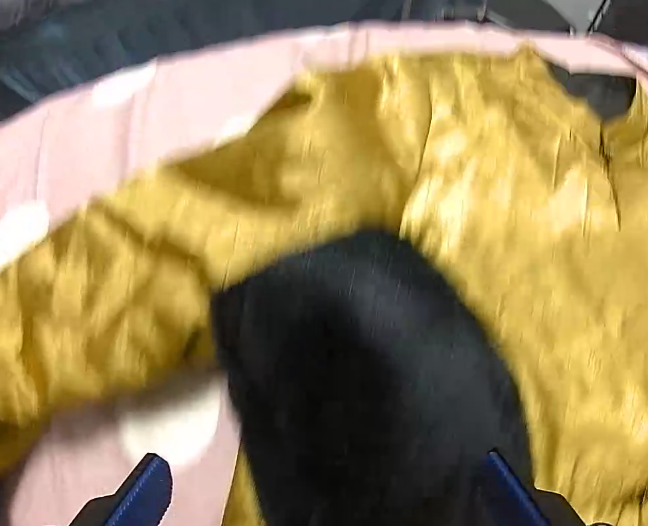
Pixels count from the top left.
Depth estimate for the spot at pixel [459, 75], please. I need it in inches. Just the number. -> 11
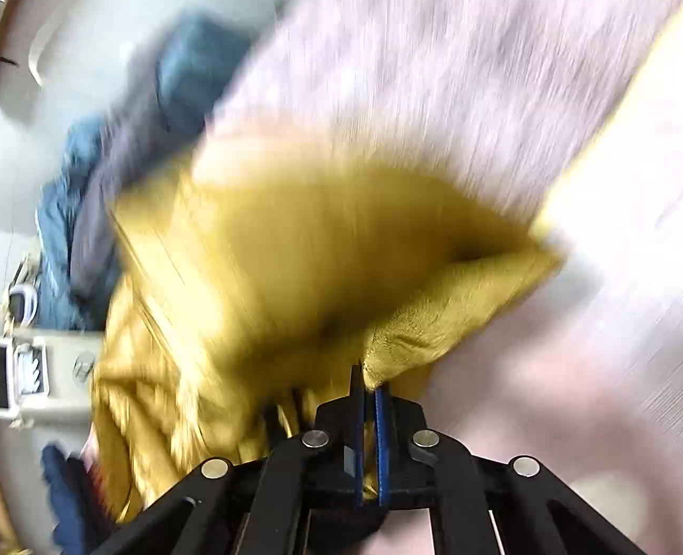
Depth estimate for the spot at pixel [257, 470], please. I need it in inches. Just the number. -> 3
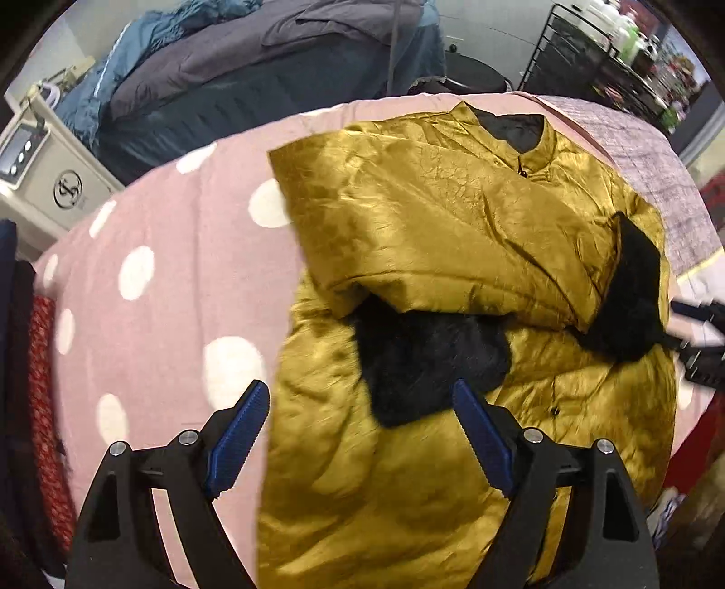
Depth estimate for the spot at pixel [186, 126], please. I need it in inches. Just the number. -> 27
